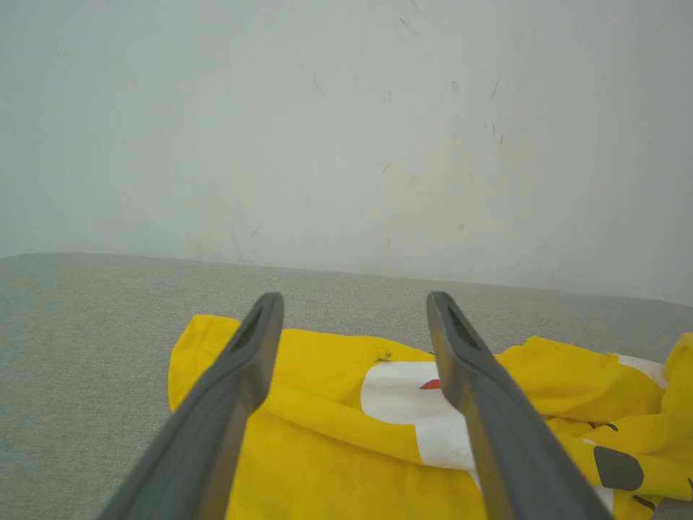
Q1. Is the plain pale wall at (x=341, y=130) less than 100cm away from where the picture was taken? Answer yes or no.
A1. yes

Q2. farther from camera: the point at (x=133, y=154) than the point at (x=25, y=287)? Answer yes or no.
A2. yes

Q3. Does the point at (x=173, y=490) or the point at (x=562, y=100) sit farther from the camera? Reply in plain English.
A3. Ranking the point at (x=173, y=490) and the point at (x=562, y=100) by depth, the farther comes out as the point at (x=562, y=100).

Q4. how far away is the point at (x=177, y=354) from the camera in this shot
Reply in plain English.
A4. The point at (x=177, y=354) sits 27.4cm from the camera.

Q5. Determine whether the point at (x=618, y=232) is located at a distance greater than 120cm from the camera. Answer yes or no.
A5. no

